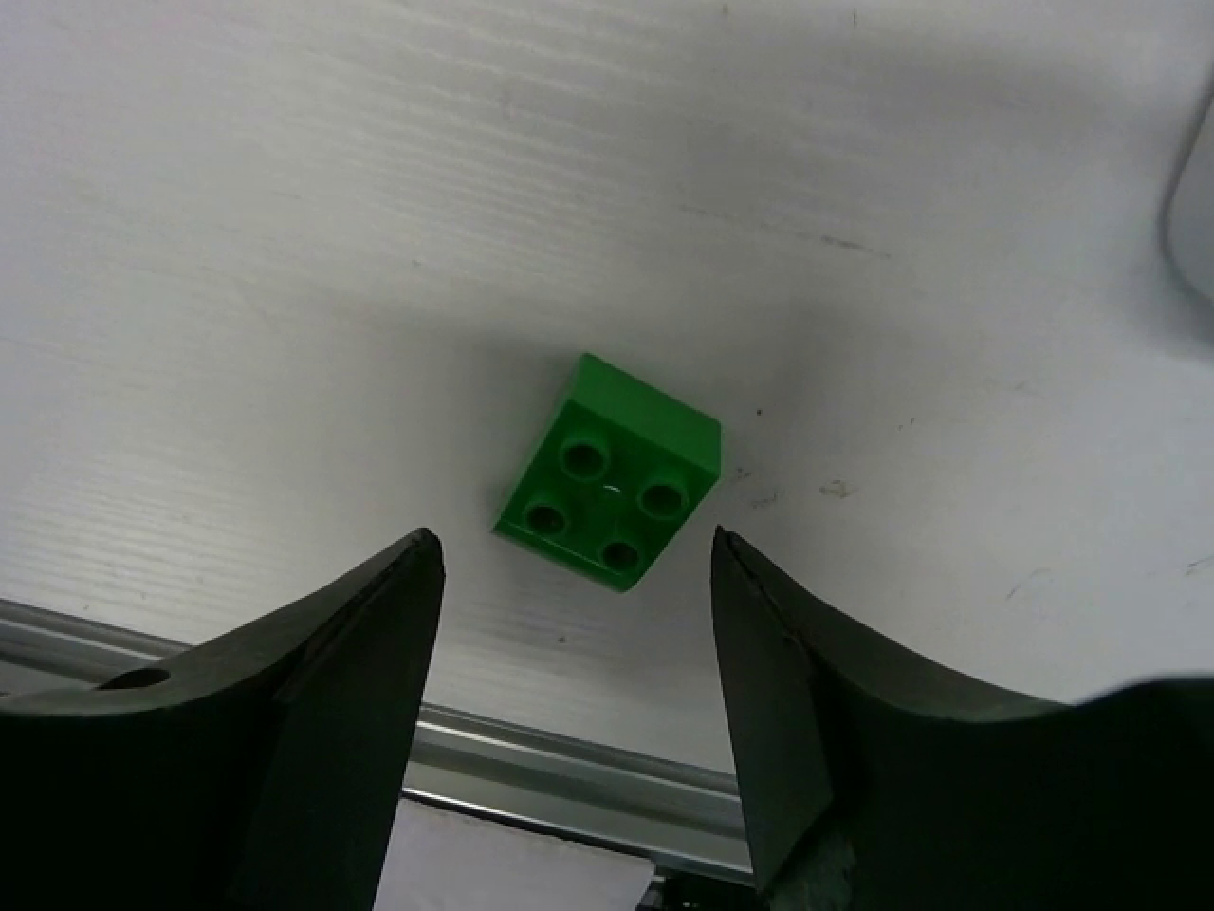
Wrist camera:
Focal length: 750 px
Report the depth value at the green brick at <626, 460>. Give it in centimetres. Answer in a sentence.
The camera is separated from the green brick at <626, 460> by 13.9 centimetres.
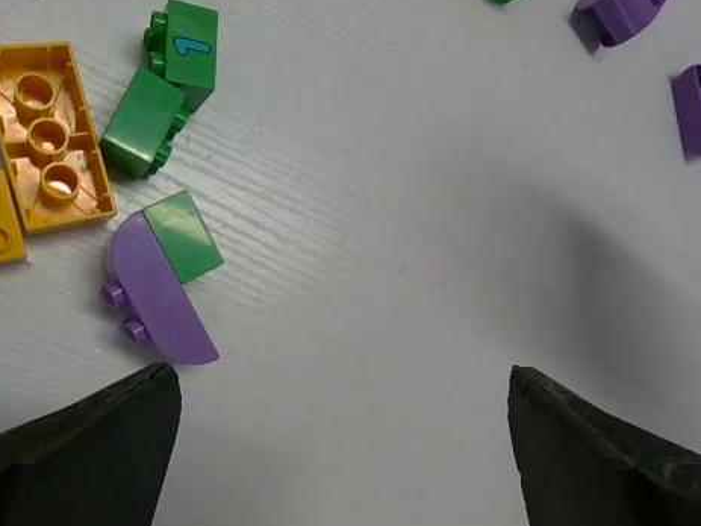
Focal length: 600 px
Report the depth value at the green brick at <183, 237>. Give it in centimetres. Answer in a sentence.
The camera is separated from the green brick at <183, 237> by 22.6 centimetres.
